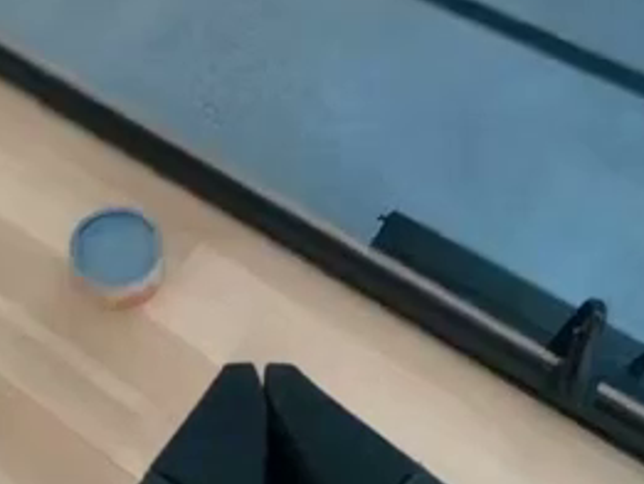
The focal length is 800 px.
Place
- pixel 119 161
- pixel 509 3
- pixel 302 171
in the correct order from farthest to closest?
pixel 509 3 → pixel 302 171 → pixel 119 161

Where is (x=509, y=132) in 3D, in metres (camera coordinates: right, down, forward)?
(0.383, -0.231, 1.796)

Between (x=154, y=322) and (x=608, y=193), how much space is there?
1.390 m

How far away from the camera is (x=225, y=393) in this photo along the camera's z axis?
0.304 ft

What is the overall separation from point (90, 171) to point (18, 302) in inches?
4.74

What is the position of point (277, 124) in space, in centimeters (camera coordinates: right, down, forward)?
(-10.3, -25.0, 172.7)

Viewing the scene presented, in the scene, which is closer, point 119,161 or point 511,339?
point 511,339

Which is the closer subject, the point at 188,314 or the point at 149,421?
the point at 149,421

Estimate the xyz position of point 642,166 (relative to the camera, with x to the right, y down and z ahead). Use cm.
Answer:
(64.5, -15.4, 179.2)

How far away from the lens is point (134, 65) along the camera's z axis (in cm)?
176.4

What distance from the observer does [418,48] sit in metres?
1.893

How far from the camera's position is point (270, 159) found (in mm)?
1677

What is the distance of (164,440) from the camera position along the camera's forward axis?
0.502 metres

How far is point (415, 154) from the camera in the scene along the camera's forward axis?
68.34 inches

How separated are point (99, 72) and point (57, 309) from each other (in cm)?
131.1

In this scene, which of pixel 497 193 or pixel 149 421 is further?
pixel 497 193

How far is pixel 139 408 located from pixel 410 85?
143.1 centimetres

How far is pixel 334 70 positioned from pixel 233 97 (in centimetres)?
24.1

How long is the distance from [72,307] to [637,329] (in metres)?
1.289

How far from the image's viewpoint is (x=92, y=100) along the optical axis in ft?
2.021

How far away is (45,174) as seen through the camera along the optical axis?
593 mm

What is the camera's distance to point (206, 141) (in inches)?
66.02

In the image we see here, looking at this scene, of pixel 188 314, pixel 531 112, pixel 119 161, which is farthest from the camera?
pixel 531 112
